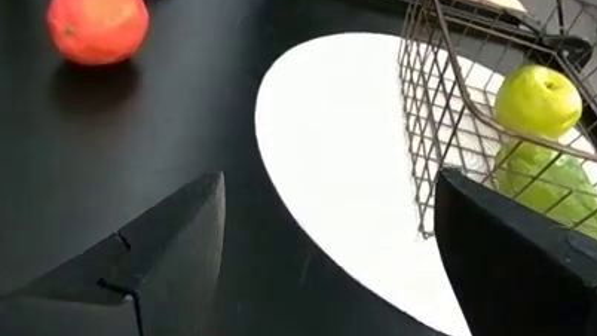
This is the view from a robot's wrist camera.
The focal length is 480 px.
With pixel x increasing to the right, is the green apple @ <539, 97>'s x-coordinate minus the image centre's x negative or positive?
positive
If the arm jogs its gripper a bit to the left in the camera image, does that move it away from or toward the red fruit @ <97, 14>?
toward
Is the green apple inside a full-height crop that spans from the image's right edge to the gripper?
yes
